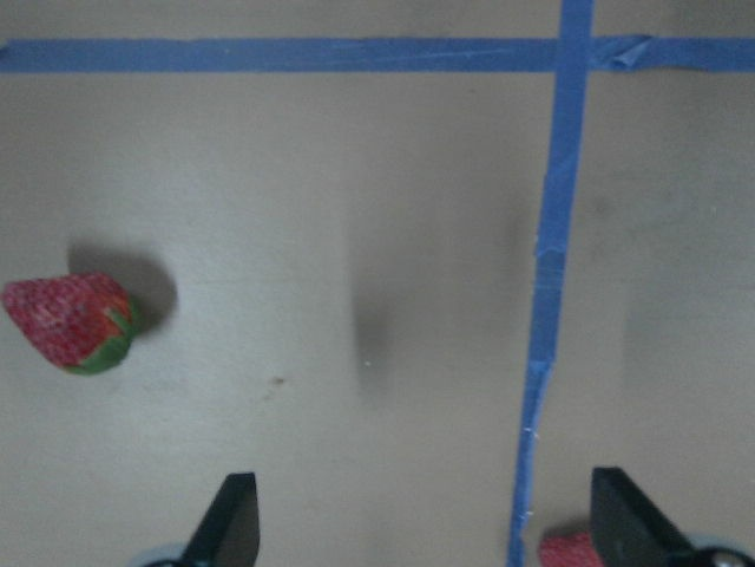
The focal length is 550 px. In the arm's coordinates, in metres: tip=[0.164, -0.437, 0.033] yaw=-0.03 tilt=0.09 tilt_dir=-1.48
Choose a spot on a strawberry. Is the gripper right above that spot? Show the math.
Strawberry: pixel (77, 318)
Going straight down, the gripper lands at: (412, 422)
Gap right in the image: about -0.101 m
Gap up in the image: about 0.048 m
Image right, in the arm's axes = (cos(yaw), sin(yaw)) = (cos(-0.03), sin(-0.03)) = (1.000, -0.030)
Image up, in the arm's axes = (-sin(yaw), cos(yaw)) = (0.030, 1.000)
Move = gap right * image right + gap up * image up = -0.101 * (1.000, -0.030) + 0.048 * (0.030, 1.000) = (-0.100, 0.051) m
New position = tip + move = (0.164, -0.437) + (-0.100, 0.051) = (0.064, -0.386) m
Distance to move = sqrt((-0.100)^2 + 0.051^2) = 0.112 m
Lined up (within 0.02 m)? 0.112 >= 0.02, so no
